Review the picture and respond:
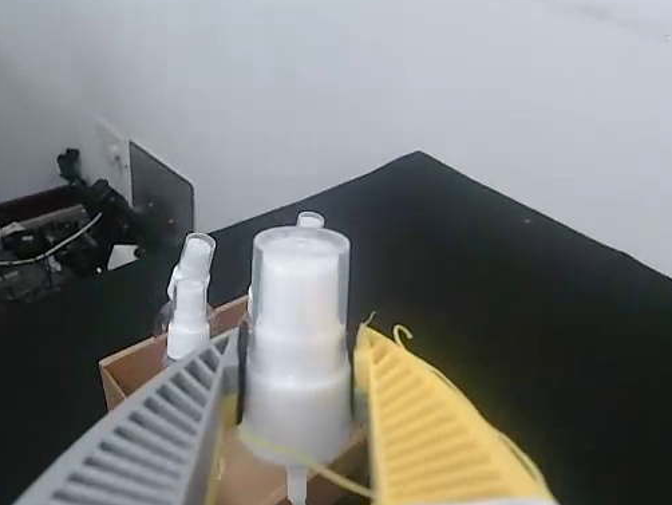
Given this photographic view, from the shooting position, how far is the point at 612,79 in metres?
0.64

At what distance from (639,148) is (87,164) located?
5.443 feet

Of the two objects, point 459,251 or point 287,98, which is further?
point 287,98

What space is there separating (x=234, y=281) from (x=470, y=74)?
403 mm

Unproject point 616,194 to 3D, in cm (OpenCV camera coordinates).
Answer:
(31.1, -6.4, 68.4)

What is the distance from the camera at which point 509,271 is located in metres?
0.66

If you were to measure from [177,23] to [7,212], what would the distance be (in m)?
1.02

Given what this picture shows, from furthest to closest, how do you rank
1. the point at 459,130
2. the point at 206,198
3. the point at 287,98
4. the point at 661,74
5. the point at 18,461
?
the point at 206,198 → the point at 287,98 → the point at 459,130 → the point at 661,74 → the point at 18,461

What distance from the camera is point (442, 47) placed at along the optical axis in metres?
0.78

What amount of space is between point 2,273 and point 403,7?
135.6 cm

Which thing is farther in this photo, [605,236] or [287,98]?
[287,98]

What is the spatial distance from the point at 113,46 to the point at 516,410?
1343mm

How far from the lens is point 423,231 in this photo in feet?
2.32

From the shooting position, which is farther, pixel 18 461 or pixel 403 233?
pixel 403 233

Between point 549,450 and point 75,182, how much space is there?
181.3cm

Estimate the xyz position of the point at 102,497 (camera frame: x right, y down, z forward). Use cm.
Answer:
(-3.0, 3.2, 8.0)

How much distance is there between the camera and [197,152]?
53.43 inches

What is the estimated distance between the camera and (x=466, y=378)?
522 millimetres

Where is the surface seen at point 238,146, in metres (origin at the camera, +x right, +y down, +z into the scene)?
(-0.198, -0.215, 1.226)

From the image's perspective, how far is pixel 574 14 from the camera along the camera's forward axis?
63.7cm

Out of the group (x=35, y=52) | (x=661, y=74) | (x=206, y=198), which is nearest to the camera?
(x=661, y=74)

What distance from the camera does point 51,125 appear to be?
1.88 meters

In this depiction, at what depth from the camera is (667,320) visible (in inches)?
23.92
